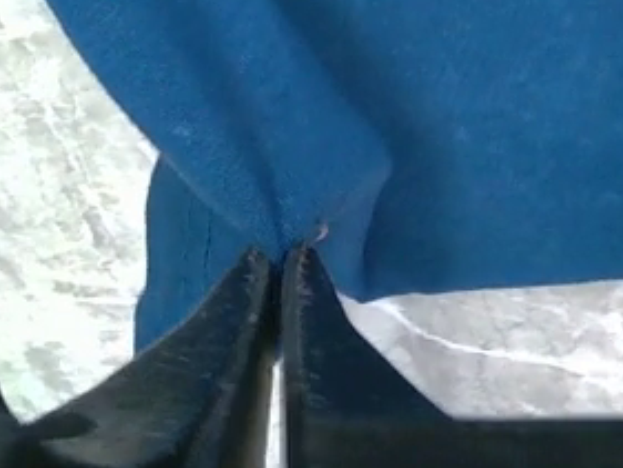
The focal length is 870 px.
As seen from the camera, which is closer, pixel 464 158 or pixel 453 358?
pixel 464 158

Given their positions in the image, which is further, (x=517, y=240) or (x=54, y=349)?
(x=54, y=349)

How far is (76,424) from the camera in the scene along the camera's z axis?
0.251 ft

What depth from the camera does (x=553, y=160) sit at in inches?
8.10

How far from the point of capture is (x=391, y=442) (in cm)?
3.8

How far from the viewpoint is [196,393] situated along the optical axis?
8.8cm

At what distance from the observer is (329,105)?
195 mm

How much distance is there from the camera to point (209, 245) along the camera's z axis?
218mm

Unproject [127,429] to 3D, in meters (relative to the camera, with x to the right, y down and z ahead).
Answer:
(-0.016, 0.017, 0.076)

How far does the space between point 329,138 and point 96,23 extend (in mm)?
55

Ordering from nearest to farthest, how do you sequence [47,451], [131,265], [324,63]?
[47,451] < [324,63] < [131,265]

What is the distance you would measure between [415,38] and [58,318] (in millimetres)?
126

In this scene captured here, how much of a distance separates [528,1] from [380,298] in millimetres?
81

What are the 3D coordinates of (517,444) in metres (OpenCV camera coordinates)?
(0.008, 0.008, 0.034)

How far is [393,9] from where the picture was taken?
0.644 ft

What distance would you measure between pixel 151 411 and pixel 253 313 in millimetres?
35

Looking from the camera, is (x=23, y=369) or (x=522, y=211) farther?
(x=23, y=369)

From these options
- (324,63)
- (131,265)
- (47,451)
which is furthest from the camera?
(131,265)

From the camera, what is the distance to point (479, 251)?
21.5 cm

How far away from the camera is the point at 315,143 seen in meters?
0.186

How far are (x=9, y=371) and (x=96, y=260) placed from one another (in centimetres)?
4.8

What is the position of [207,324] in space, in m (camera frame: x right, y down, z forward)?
(-0.013, 0.011, 0.108)
